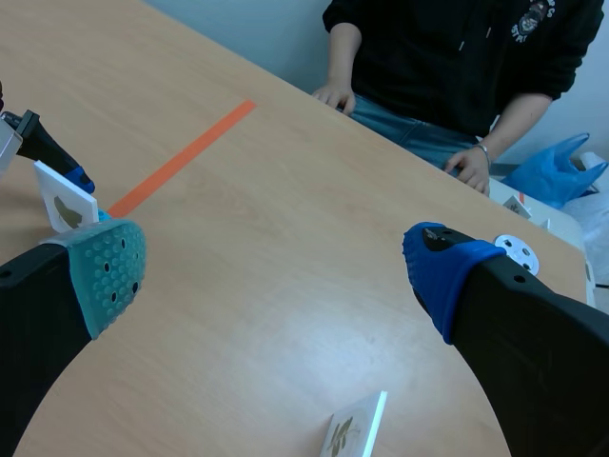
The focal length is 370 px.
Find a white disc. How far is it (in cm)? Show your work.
Position in the image: (519, 251)
Opposite edges: (499, 236), (538, 266)
Size in pixels = √((538 − 499)² + (266 − 236)²) = 49 px
Real size ≈ 7.6 cm
Depth = focal length × real size ÷ size in pixels = 370 × 7.6 ÷ 49 = 57.4 cm
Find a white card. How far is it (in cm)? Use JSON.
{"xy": [70, 207], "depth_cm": 33.6}
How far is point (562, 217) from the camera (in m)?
1.419
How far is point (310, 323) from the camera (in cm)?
40.7
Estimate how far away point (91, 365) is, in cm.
32.2
